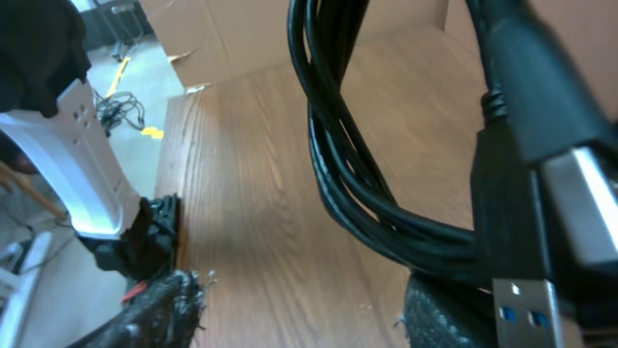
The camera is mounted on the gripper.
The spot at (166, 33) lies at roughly 31.2 inches from the camera.
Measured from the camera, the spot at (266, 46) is 34.5 inches away.
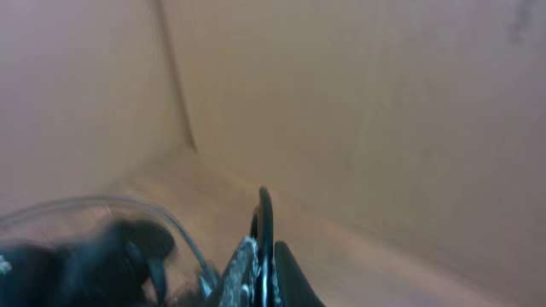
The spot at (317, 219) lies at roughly 30.6 inches from the camera.
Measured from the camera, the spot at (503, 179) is 18.7 inches away.
